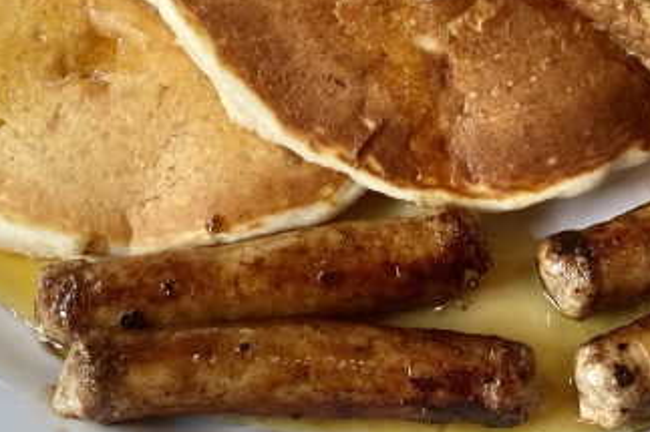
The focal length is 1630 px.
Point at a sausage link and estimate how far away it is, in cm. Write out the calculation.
Pixel: (298, 372)
Edge pixels: (65, 372), (536, 376)
Size in the image = √((536 - 65)² + (376 - 372)²) = 471 px
Real size ≈ 9.4 cm
Distance from the camera = focal length × real size / size in the image = 1630 × 9.4 / 471 = 32.5 cm
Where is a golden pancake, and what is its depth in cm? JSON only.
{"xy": [359, 9], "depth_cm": 37.4}
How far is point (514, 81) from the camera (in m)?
0.373
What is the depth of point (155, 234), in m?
0.354
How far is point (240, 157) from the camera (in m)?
0.361
